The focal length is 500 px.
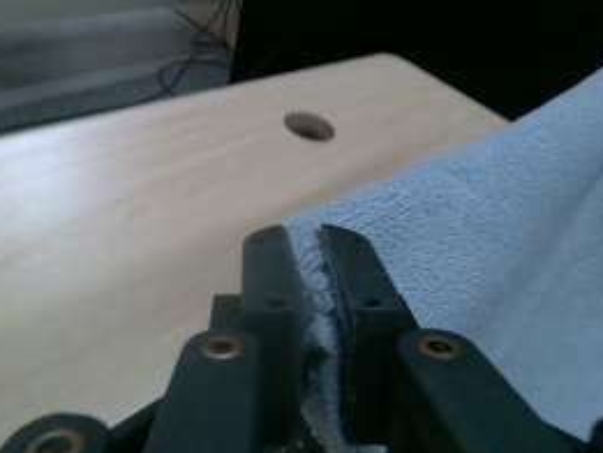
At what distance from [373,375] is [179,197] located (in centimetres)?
28.9

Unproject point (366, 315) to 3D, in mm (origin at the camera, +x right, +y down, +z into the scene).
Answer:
(10, 14, 79)

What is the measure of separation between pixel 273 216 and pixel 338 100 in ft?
0.694

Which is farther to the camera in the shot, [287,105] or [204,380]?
[287,105]

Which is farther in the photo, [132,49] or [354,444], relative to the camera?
[132,49]

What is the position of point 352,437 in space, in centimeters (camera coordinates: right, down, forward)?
(0.8, 3.5, 8.3)

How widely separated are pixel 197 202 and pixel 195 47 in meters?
1.845

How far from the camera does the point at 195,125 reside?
0.420m

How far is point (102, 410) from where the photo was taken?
0.742 ft

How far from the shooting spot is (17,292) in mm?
256

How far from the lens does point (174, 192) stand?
1.150ft

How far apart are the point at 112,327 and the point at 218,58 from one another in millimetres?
1899

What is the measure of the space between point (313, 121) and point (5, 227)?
0.949 feet

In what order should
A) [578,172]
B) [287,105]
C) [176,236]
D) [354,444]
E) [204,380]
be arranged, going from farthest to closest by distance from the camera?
[287,105] > [176,236] > [578,172] > [354,444] > [204,380]

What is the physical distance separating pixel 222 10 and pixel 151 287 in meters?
1.955

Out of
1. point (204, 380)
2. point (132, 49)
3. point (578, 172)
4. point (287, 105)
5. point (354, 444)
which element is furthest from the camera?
point (132, 49)

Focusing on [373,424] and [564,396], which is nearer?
[373,424]

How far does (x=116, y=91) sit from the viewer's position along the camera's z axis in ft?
5.324

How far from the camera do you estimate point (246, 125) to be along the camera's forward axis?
1.449 ft

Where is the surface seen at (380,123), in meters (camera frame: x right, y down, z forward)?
(0.077, -0.103, 0.515)

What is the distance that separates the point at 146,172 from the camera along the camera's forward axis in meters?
0.359

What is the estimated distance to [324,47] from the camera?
5.124 ft

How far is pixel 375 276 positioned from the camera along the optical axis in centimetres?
9.0
